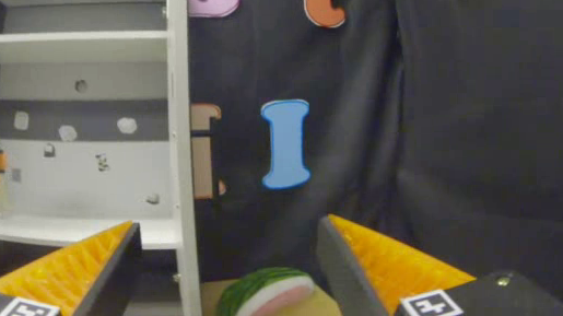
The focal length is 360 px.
depth offset pixel 312,240 relative to pixel 473,191:
199 mm
pixel 376,137 distance to camera:
1201 mm
depth at pixel 229,23:
967 mm
